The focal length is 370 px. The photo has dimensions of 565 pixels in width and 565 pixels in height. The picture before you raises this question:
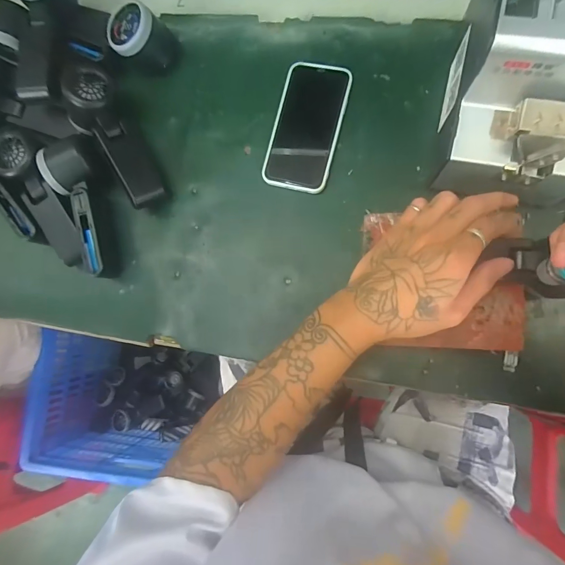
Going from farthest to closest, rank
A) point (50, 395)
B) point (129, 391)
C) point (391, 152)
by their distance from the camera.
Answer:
point (129, 391) > point (50, 395) > point (391, 152)

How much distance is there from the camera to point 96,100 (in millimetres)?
411

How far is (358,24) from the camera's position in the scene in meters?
0.42

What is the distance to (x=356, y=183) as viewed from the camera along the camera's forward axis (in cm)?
41.2

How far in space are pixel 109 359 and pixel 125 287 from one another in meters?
0.71

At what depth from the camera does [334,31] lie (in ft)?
1.39

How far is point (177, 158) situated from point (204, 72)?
11.2 cm

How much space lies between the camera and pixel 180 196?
0.44 metres

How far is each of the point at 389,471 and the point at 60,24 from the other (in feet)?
2.21

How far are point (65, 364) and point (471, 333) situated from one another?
2.976ft

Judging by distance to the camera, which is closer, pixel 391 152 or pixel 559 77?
pixel 559 77

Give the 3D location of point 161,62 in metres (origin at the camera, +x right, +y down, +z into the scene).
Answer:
(-0.146, -0.266, 0.442)

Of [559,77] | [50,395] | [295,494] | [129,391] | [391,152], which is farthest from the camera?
[129,391]

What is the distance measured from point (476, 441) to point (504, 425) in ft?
0.17

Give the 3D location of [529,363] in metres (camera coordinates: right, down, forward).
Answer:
(0.245, 0.080, 0.363)

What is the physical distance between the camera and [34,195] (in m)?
0.43

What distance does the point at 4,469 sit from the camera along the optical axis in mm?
825

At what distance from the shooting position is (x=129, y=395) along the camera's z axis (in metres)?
1.04

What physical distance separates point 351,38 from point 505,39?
21.1cm

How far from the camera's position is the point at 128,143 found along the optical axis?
0.42m

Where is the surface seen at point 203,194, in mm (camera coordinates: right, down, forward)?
(-94, -104, 435)

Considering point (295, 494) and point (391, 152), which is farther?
point (391, 152)
